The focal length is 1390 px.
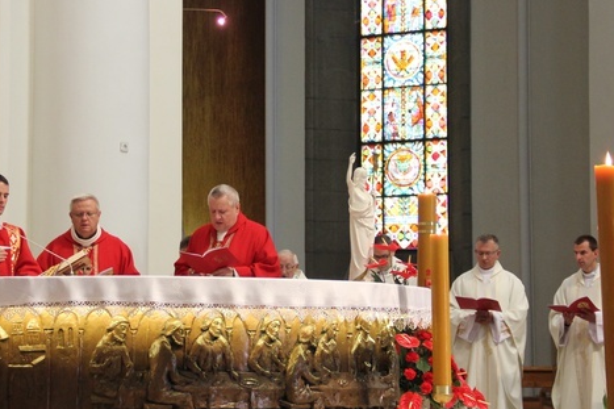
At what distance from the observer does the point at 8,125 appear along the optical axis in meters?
9.02

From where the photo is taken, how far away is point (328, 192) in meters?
16.5

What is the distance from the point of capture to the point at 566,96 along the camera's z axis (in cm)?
1507

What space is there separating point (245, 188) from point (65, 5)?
847cm

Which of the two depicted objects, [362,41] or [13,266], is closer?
[13,266]

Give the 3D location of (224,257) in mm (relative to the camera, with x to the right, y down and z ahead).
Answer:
(-404, 257, 6774)

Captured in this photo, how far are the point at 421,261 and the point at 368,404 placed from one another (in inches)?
86.2

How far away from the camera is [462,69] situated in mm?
15902

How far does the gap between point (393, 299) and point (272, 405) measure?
843 millimetres

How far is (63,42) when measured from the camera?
881 cm

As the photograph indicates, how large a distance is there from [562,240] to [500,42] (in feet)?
7.67

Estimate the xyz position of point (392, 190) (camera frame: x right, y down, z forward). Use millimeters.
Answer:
(1000, -170, 16341)

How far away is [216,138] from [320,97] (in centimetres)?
164

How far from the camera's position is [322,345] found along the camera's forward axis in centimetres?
626

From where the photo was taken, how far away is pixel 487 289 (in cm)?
1083

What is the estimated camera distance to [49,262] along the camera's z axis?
312 inches

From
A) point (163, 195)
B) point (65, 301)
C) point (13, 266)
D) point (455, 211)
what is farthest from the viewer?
point (455, 211)

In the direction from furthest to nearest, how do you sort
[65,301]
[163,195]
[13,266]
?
[163,195] → [13,266] → [65,301]

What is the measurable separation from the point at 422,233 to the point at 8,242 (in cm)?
380

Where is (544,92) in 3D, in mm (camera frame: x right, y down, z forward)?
(2583, -1216, 15210)

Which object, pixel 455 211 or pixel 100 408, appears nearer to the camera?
pixel 100 408

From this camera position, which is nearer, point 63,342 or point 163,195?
point 63,342

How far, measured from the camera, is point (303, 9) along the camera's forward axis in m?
16.6
